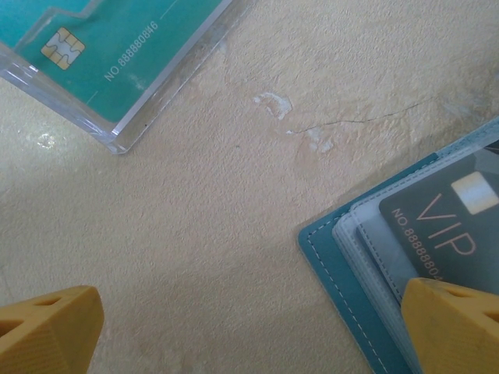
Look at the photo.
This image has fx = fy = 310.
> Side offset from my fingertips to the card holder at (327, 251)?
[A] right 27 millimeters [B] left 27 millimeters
[A] right 27 millimeters
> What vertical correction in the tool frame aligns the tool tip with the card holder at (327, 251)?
Up 6 millimeters
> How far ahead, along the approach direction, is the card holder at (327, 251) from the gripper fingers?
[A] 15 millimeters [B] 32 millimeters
[A] 15 millimeters
